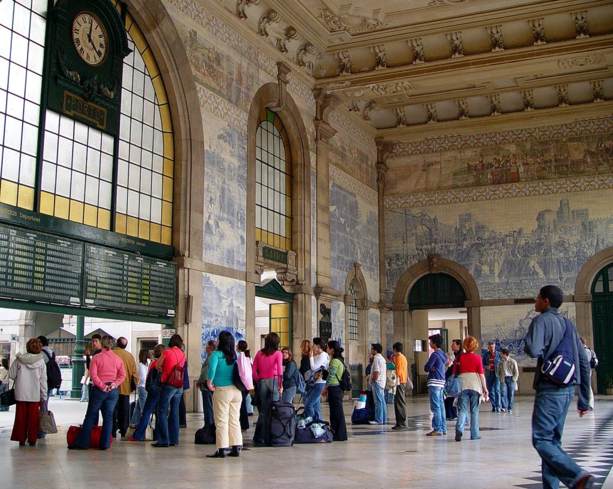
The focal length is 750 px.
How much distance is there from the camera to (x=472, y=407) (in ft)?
35.9

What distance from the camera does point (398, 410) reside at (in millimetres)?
13000

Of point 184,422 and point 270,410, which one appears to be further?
point 184,422

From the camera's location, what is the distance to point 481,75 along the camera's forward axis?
76.0 ft

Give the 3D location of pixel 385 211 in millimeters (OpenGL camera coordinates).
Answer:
(3027, 1278, -28719)

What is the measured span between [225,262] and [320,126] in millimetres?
7493

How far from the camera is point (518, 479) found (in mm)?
7031

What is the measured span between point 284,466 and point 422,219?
20910 mm

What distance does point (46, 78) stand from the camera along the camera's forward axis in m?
13.6

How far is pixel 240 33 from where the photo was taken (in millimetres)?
19469

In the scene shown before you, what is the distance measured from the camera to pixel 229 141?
18672 mm

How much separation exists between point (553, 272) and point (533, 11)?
951 cm

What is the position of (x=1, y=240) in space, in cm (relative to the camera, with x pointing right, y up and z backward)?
(-497, 6, -1218)

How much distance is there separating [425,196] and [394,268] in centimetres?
297

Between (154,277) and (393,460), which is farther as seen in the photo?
(154,277)

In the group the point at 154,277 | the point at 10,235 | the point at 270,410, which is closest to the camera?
the point at 270,410

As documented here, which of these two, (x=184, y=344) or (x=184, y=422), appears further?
(x=184, y=344)

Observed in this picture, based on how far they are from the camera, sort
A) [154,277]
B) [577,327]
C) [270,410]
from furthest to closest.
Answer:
1. [577,327]
2. [154,277]
3. [270,410]

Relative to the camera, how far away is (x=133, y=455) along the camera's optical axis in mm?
8938

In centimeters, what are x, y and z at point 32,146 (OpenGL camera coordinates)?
(-484, 174, -1320)

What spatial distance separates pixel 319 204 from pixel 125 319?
9666 mm

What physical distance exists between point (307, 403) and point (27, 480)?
18.5 feet

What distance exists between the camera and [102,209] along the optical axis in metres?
14.8
